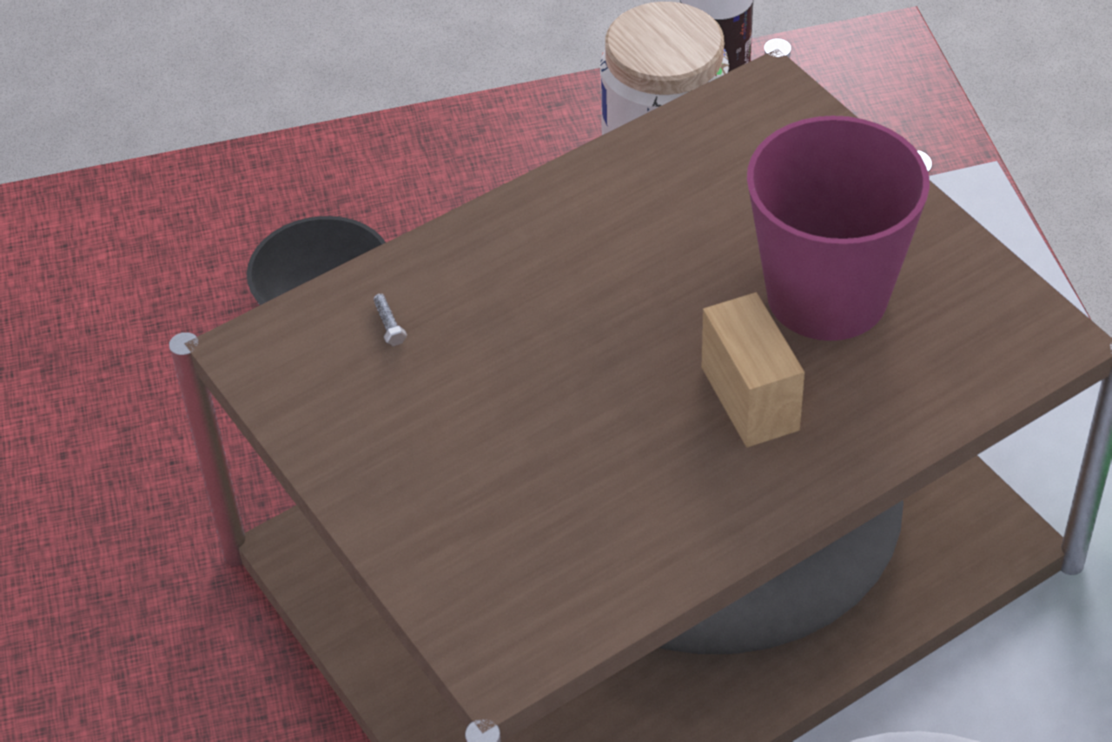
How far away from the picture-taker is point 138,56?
262.0 centimetres

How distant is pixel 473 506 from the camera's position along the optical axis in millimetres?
1008

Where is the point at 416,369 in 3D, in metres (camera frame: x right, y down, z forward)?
(-0.068, -0.001, 1.064)

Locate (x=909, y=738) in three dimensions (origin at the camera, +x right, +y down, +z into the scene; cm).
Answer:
(17.9, 18.6, 110.4)

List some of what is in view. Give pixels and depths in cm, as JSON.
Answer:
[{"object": "cup", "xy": [835, 201], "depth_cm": 108.0}]

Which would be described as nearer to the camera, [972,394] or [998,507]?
[972,394]

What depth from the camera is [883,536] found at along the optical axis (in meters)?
1.175

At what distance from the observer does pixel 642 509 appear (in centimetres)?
100.4

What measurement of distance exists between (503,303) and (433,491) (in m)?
0.121

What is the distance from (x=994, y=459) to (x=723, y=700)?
0.234m

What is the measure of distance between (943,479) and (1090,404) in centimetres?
11.5

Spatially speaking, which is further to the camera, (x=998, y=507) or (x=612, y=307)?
(x=998, y=507)

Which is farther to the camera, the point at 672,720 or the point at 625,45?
the point at 625,45

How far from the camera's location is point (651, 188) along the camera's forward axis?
114.0 cm

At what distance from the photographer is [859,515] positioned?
1.006m

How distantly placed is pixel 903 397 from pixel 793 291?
0.073 metres

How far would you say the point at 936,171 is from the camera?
139.6cm

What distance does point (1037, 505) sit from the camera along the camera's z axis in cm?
122.1
